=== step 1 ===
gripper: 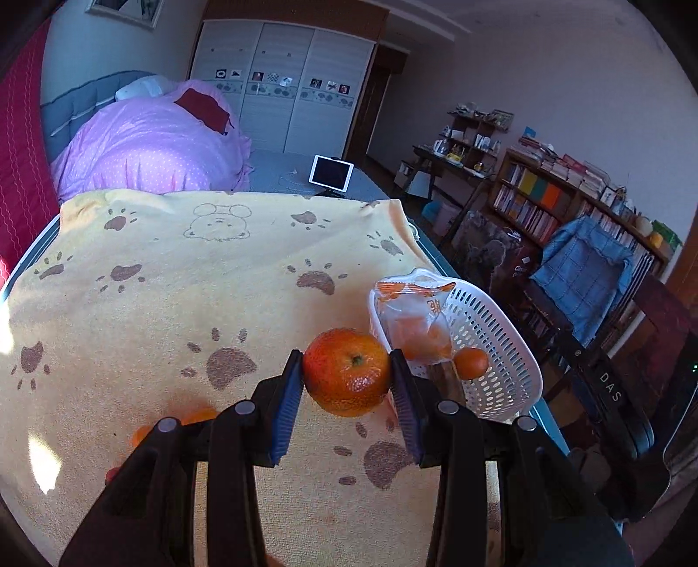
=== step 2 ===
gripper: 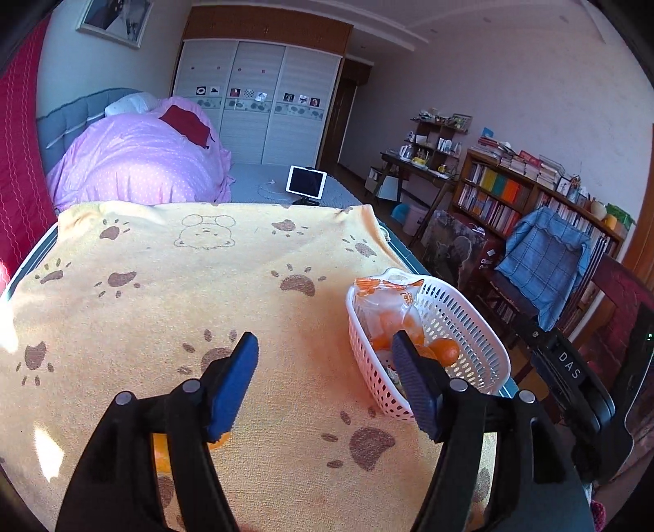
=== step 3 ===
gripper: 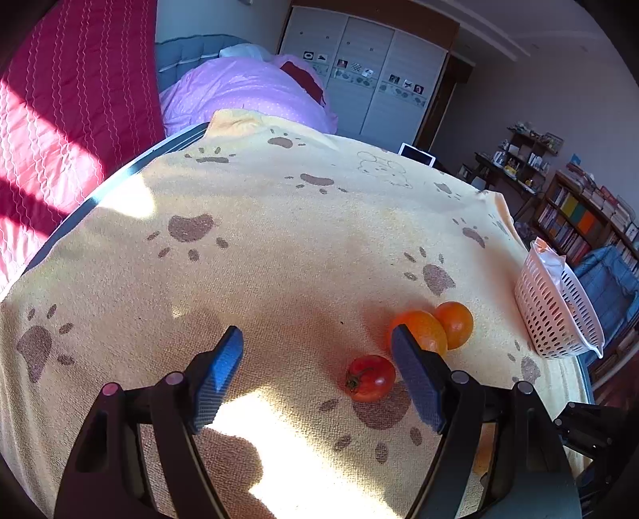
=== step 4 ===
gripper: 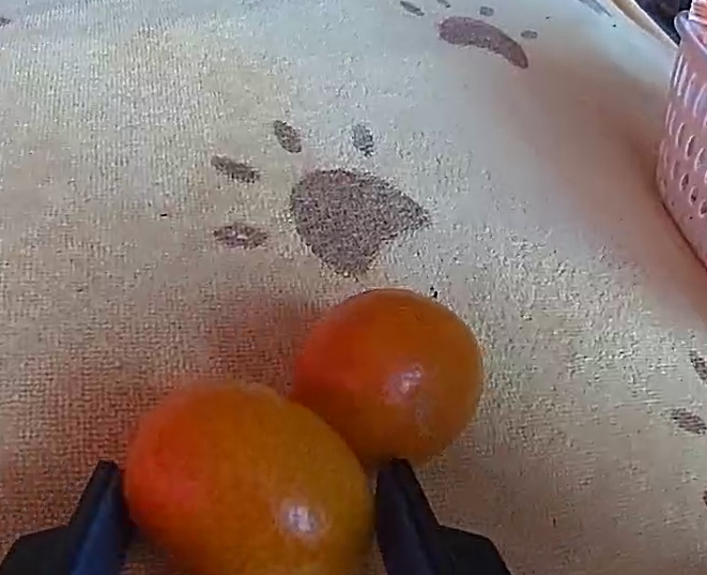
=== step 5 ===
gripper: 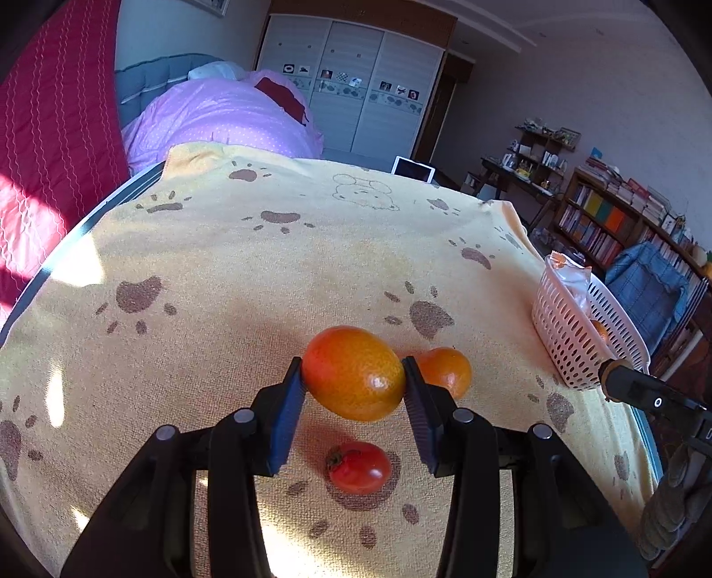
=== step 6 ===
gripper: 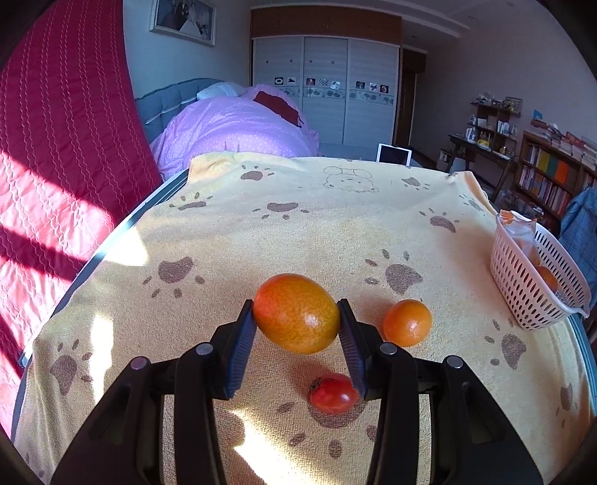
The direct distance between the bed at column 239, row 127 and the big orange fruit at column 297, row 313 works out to 1080 mm.
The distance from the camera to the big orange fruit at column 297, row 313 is 98 mm.
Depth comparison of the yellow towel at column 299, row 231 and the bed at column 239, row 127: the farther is the bed.
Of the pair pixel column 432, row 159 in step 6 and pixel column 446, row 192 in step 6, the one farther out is pixel column 432, row 159 in step 6.
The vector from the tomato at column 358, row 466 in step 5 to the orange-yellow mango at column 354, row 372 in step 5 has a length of 50 mm.
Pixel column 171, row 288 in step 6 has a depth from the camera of 201 mm.
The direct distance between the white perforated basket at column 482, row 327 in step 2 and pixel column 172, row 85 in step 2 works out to 4092 mm.
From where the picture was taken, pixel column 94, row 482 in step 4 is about 101 mm away.
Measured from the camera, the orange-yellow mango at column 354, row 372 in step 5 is 98 mm away.
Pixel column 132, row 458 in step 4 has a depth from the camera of 102 mm.
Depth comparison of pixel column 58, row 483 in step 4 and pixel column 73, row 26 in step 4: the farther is pixel column 73, row 26 in step 4.
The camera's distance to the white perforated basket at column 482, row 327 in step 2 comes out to 246 mm.
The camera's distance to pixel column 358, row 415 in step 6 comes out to 119 mm.
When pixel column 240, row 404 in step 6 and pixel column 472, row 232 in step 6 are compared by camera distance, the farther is pixel column 472, row 232 in step 6.
